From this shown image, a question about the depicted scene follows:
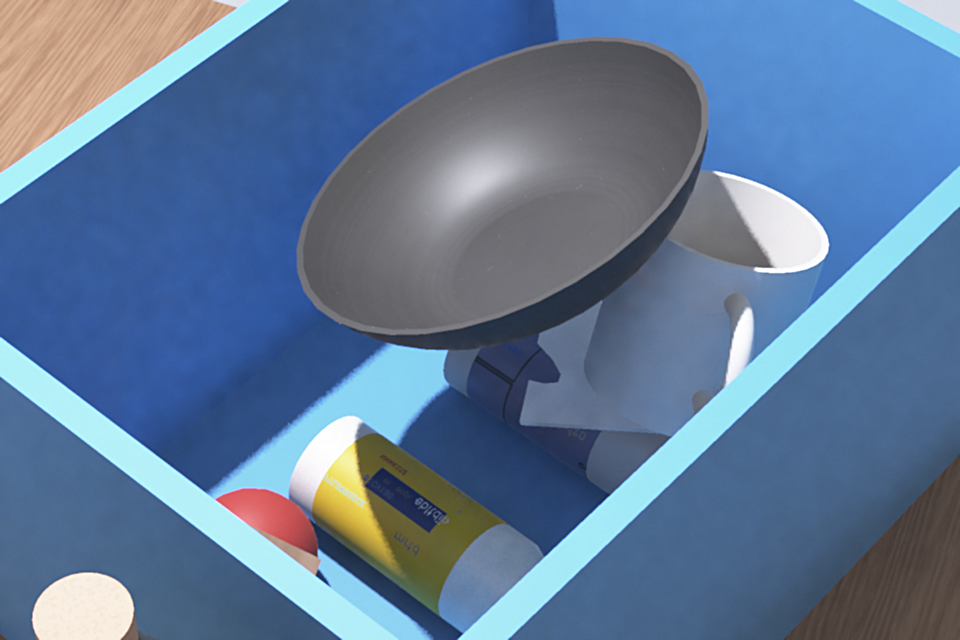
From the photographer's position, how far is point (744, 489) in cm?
93.0

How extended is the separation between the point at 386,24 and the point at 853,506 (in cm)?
30.7

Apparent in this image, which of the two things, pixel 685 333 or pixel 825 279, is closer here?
pixel 685 333

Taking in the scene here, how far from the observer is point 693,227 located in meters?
1.071

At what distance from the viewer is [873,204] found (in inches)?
43.57

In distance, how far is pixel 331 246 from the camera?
1.027m

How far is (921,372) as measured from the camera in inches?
40.66

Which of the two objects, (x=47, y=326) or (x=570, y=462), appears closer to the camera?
(x=47, y=326)

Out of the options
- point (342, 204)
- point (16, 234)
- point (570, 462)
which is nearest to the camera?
point (16, 234)

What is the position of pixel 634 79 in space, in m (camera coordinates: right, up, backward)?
(0.067, 0.104, -1.029)

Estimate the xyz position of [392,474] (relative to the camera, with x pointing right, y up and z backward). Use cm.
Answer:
(-3.9, -7.0, -107.3)

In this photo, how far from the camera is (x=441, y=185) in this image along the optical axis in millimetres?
1060

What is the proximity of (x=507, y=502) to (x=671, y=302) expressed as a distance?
170mm

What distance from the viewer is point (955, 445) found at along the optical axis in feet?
3.731

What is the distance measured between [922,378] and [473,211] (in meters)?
0.209

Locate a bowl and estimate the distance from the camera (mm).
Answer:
(508, 195), 1054 mm

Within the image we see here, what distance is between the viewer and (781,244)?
1.059 m

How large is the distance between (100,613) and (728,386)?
0.280 meters
